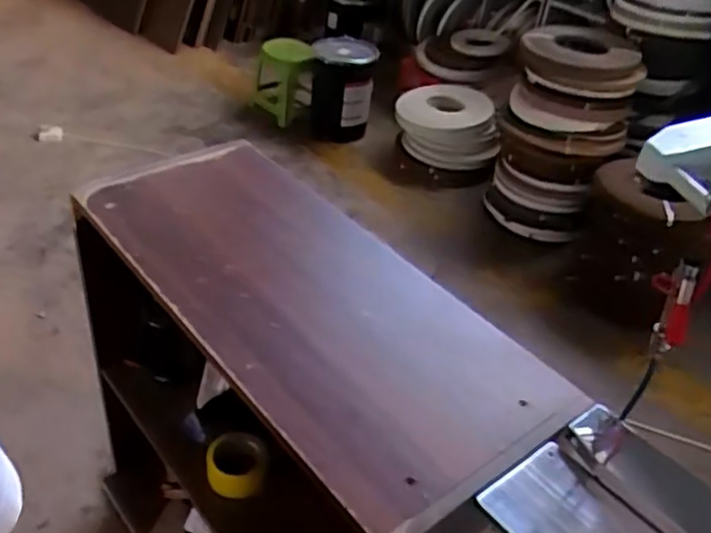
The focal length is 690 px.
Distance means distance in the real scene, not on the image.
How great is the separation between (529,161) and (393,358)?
1.71 metres

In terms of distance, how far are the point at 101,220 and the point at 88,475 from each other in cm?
85.2

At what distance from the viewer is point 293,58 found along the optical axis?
106.52 inches

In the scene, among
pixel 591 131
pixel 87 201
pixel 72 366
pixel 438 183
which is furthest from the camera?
pixel 438 183

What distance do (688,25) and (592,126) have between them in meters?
0.46

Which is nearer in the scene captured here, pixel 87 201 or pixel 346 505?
pixel 346 505

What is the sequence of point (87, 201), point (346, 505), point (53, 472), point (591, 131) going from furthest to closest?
point (591, 131), point (53, 472), point (87, 201), point (346, 505)

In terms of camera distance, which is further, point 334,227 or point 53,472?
point 53,472

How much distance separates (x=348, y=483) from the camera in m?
0.74

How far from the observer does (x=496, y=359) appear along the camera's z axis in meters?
0.91

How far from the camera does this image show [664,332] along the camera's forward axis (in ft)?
2.76

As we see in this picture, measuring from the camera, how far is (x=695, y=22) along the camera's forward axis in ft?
7.53

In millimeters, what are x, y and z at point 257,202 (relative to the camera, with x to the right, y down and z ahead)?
(-167, -109, 1160)

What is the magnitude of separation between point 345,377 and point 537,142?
1718 millimetres

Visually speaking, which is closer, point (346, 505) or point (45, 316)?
point (346, 505)

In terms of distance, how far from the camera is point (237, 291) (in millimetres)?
959

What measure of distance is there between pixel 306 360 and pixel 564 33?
6.139 ft

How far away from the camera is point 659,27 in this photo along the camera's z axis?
89.82 inches

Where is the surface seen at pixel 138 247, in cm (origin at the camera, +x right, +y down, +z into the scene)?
(-32.8, -2.9, 102.5)

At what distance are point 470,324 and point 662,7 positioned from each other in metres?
1.76

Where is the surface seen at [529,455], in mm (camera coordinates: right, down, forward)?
(195, 213, 794)

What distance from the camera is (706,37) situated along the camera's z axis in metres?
2.35

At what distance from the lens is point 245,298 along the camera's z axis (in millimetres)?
946
